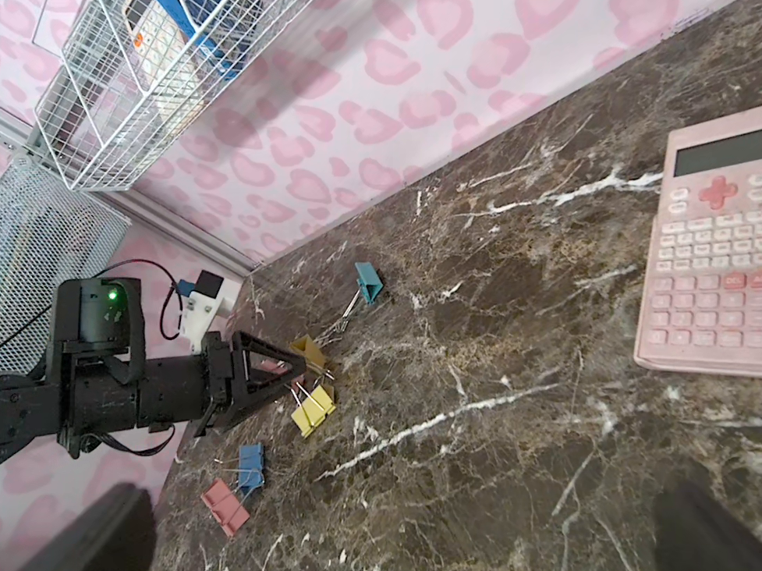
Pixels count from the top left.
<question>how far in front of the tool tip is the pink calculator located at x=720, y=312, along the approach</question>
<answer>Looks like 17.6 cm.</answer>
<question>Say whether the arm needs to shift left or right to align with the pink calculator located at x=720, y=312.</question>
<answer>Right for the pink calculator located at x=720, y=312.</answer>
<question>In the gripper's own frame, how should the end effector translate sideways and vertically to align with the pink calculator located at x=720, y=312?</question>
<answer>Go 17.8 cm right and 8.7 cm down.</answer>
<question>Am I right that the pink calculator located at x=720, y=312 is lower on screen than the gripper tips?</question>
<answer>No.</answer>
